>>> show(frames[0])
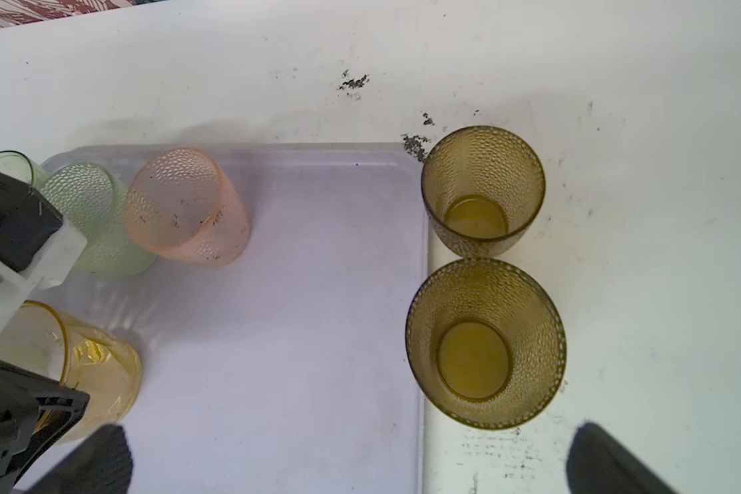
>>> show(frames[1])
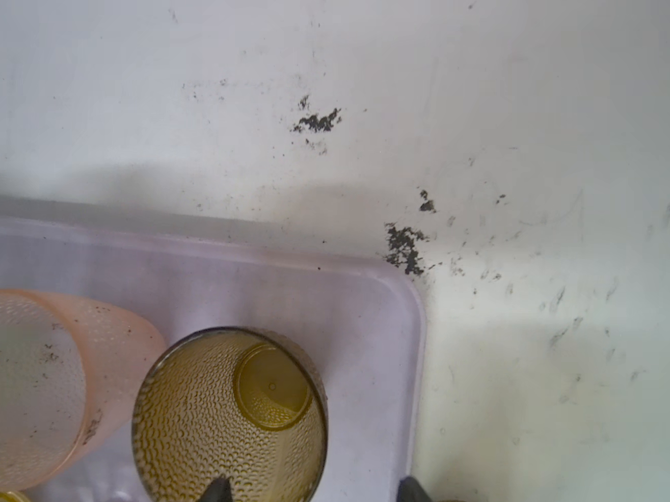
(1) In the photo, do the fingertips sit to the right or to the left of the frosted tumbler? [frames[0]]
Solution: right
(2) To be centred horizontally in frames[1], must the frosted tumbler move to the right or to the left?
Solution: right
